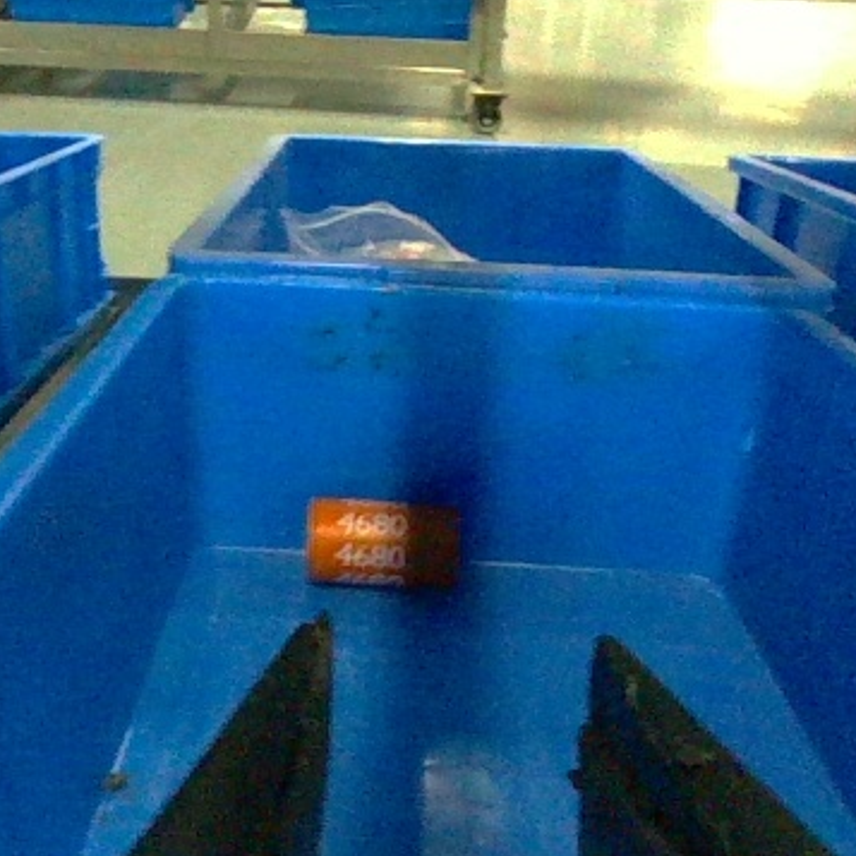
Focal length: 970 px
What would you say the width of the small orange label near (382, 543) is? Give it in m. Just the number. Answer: 0.044
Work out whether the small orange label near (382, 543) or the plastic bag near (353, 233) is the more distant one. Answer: plastic bag
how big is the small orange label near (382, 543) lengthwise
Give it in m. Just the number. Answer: 0.078
